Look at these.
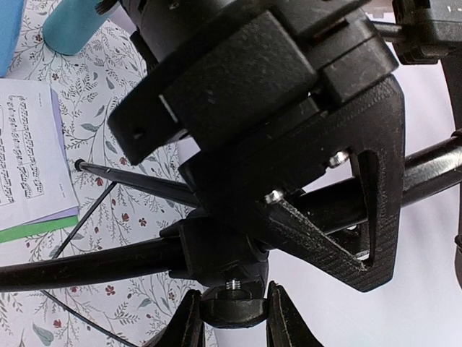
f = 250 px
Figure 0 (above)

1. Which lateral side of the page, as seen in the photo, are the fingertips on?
Right
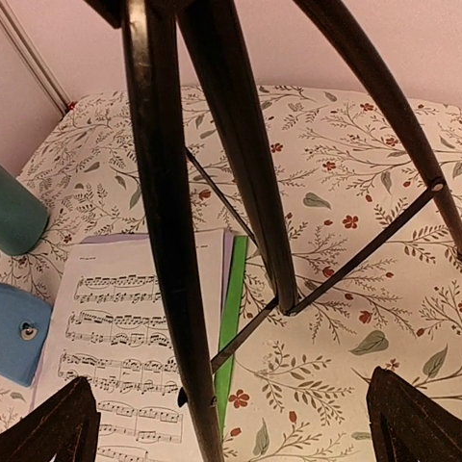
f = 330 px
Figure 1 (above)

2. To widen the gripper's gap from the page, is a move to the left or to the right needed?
Right
